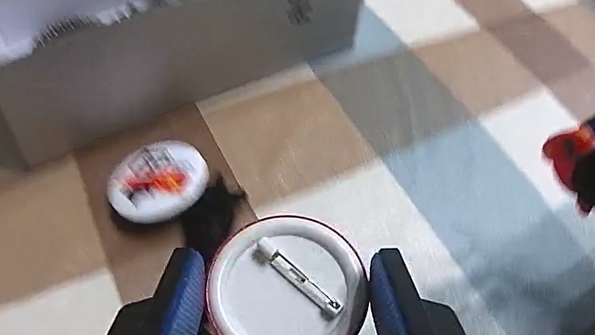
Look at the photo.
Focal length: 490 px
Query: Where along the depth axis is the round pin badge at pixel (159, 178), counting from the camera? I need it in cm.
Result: 19.3 cm.
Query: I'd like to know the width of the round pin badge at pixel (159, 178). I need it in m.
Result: 0.043 m.
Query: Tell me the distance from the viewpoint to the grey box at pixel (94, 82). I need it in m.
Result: 0.188 m.
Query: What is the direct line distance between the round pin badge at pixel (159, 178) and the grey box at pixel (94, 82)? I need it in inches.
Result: 1.9 in.
